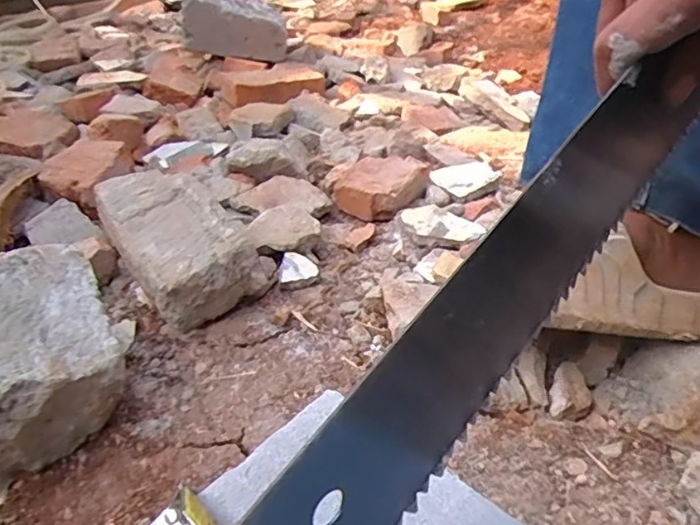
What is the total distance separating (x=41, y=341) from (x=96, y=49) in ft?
2.983

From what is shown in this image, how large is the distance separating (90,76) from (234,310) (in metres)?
0.650

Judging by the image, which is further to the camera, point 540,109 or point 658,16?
point 540,109

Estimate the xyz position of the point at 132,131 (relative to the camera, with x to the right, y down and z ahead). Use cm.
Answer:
(-30.3, -18.3, 75.3)

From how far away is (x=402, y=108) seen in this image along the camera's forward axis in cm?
91.7

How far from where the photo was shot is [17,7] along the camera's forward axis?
1.219 meters

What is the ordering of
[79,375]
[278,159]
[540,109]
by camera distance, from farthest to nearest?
[278,159] > [540,109] > [79,375]

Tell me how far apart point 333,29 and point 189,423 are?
1.227 metres

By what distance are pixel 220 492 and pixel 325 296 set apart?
0.310m

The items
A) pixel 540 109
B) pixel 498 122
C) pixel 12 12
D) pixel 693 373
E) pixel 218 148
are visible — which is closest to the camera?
pixel 693 373

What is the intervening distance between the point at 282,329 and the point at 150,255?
5.03 inches

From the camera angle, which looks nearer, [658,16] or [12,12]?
[658,16]

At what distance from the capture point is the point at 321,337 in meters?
0.465

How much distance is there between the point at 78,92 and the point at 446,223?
25.62 inches

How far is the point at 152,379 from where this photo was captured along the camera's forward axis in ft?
1.403

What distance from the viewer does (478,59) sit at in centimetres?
115.4

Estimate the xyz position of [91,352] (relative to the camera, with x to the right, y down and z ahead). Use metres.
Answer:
(-0.167, 0.058, 0.349)

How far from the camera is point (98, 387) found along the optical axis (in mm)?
348

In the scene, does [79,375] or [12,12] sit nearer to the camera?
[79,375]

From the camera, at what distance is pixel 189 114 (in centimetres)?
85.4

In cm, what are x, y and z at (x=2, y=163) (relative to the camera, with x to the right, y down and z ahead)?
(-41.2, -11.7, 63.3)

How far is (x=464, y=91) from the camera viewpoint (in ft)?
3.098

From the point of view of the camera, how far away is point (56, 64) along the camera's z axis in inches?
36.74
